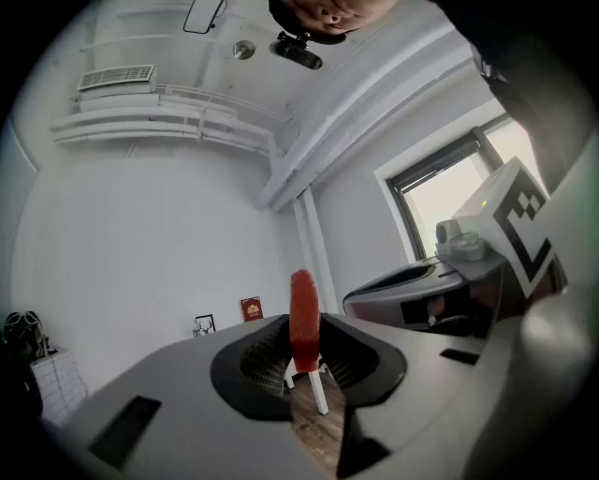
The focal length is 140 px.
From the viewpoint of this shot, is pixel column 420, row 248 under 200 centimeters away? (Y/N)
Y
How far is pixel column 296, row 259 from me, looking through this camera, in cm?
170 centimeters
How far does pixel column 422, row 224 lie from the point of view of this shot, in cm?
97 centimeters
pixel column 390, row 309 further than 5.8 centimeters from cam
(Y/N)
Y
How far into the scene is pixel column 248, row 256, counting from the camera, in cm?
138 centimeters
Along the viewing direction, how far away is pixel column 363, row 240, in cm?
110 centimeters
